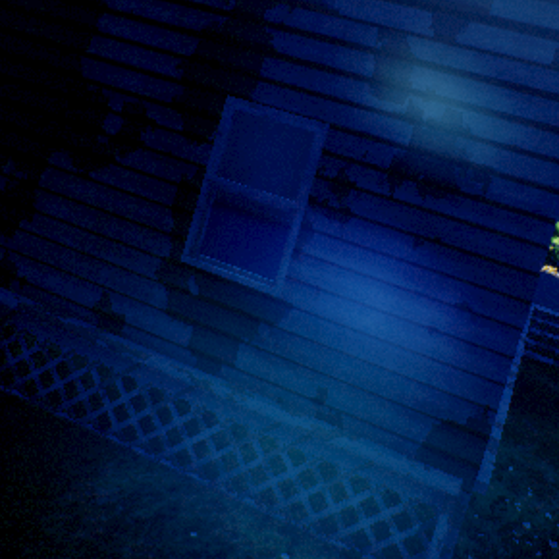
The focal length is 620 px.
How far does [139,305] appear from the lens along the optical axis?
248 inches

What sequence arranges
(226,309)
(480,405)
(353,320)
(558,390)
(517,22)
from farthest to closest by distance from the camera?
(558,390) > (226,309) > (353,320) > (480,405) > (517,22)

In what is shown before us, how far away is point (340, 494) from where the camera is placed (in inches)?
255

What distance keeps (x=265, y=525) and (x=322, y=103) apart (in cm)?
372

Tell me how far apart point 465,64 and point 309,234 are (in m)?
1.99

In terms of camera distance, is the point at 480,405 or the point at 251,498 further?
the point at 251,498

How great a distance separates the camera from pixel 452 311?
501 cm

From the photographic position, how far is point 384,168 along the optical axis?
513 cm

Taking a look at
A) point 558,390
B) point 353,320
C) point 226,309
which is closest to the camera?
point 353,320

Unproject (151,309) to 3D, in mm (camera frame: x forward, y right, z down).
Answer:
(6250, -1145, 244)

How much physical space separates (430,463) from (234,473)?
6.15 feet

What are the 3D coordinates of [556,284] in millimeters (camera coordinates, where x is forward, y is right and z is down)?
(19420, 9163, 239)

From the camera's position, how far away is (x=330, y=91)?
207 inches

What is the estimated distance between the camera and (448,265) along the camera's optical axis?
16.4 feet

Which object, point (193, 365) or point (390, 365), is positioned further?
point (193, 365)

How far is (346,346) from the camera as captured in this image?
214 inches

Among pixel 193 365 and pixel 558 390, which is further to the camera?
pixel 558 390

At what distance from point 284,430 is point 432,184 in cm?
260

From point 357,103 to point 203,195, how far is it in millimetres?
1681

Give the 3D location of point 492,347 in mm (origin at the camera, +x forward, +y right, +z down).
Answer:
(4902, 1729, 564)

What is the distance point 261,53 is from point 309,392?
305 cm

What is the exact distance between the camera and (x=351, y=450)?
213 inches

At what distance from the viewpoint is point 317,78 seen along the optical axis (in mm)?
5304
